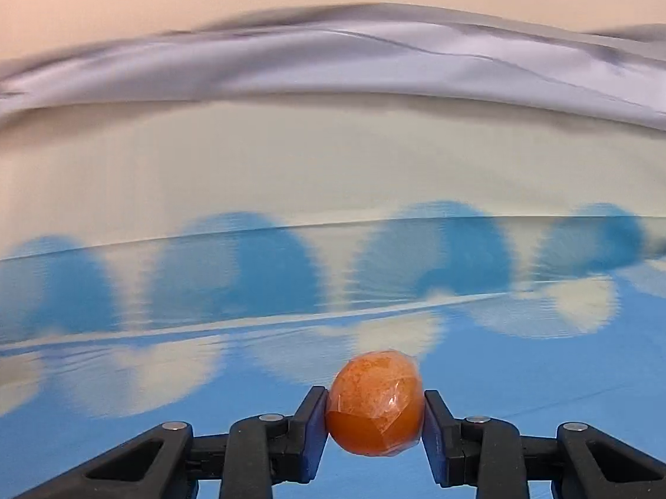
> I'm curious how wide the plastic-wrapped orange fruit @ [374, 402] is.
It's about 1.1 inches across.
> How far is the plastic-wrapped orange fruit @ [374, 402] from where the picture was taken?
Roughly 4.9 inches from the viewpoint.
